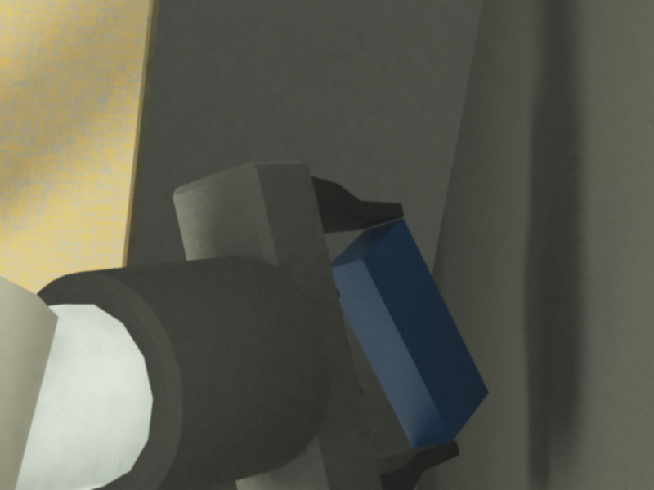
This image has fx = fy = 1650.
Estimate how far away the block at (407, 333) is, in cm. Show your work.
True size ≈ 8.3 cm
Endpoints: (359, 235), (456, 434)
Size in pixels = sqrt((456 - 359)^2 + (434 - 235)^2) = 221 px
Depth = focal length * true size / size in pixels = 1650 * 8.3 / 221 = 62.0 cm
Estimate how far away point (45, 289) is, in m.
0.490
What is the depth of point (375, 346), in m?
0.606
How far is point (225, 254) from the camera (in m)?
0.545
